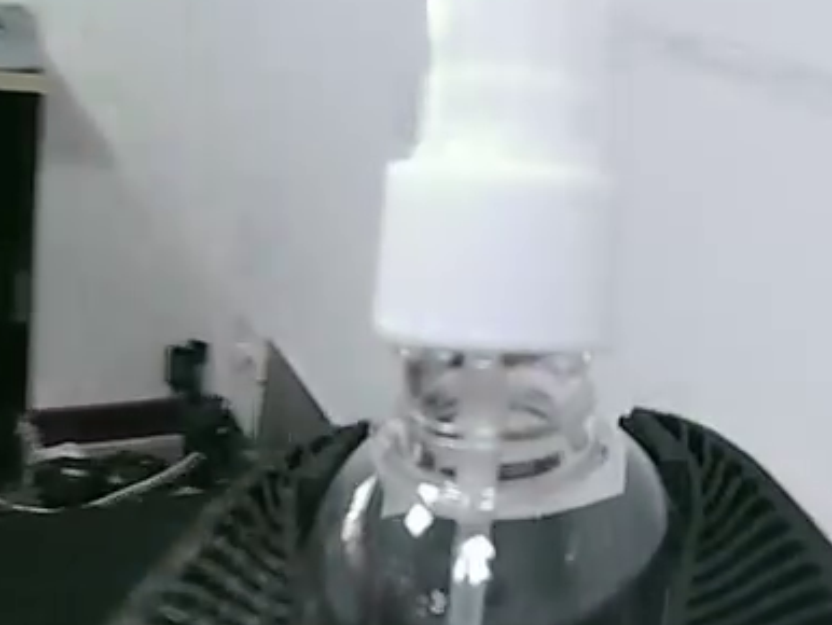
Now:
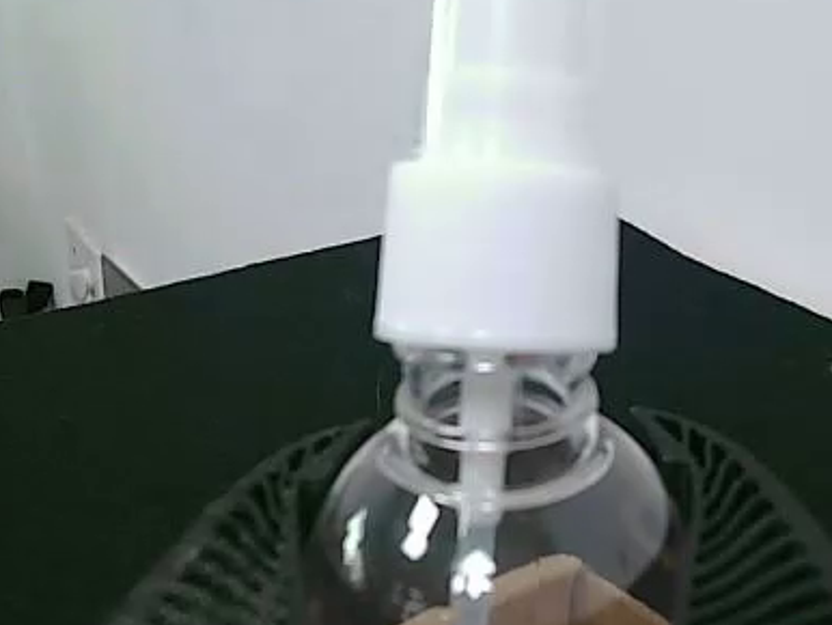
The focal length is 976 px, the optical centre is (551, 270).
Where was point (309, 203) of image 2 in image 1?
hidden
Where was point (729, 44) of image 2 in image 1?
[803, 337]
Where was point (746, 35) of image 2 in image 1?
[816, 335]
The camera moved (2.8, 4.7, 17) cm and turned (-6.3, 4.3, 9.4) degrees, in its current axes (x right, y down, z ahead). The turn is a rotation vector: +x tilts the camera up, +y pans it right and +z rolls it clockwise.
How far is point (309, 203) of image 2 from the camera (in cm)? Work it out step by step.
In image 1: hidden, so can't triangulate
Estimated depth ~ 69.9 cm
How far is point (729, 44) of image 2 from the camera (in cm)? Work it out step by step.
In image 1: (803, 337)
Lens distortion: small
With the camera's turn undone = (803, 337) rotated by (6.3, -4.3, -9.4) degrees = (725, 194)
Parallax in y = 194 - 44 = 150 px
Pixels from centre = 194 - 270 = -76 px
Depth = (focal length * move down - pixels from centre * move ahead) / parallax = (976 * 4.7 - (-76) * 17) / 150 = (4587.2 - (-1292)) / 150 = 5879.2 / 150 = 39.2 cm
